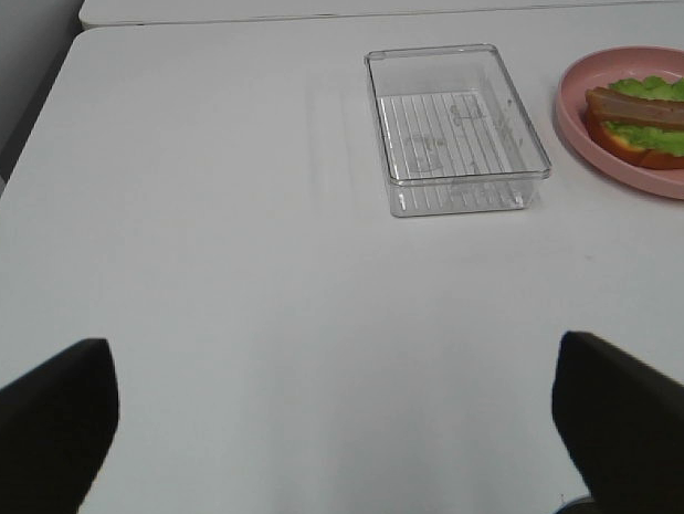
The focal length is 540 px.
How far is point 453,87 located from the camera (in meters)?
0.58

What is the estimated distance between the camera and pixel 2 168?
57.7cm

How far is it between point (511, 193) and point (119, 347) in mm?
332

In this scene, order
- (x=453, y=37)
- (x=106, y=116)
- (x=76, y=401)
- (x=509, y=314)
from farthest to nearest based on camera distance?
(x=453, y=37), (x=106, y=116), (x=509, y=314), (x=76, y=401)

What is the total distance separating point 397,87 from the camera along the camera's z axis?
57.3cm

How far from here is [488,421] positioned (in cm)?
36.0

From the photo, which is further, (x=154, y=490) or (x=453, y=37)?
(x=453, y=37)

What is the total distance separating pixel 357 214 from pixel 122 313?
0.20m

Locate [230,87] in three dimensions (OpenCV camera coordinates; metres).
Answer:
(-0.121, -0.184, 0.585)

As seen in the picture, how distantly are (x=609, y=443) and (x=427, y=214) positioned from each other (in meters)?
0.38

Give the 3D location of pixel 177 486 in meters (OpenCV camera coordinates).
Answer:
(-0.099, 0.137, 0.336)

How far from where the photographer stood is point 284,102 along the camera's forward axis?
22.46 inches

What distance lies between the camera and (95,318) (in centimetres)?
40.8

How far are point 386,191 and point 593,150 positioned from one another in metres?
0.19

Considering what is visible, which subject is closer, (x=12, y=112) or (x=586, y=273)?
(x=586, y=273)

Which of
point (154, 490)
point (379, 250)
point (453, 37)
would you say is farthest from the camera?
point (453, 37)

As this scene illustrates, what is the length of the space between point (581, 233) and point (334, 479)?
0.28 m

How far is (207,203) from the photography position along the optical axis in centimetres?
48.0

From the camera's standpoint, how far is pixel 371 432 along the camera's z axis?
0.35 m

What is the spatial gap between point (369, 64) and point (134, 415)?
0.38 m

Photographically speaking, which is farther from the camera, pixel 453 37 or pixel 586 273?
pixel 453 37

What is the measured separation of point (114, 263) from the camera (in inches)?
17.31

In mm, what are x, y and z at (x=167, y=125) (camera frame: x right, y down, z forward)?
(-177, -133, 546)
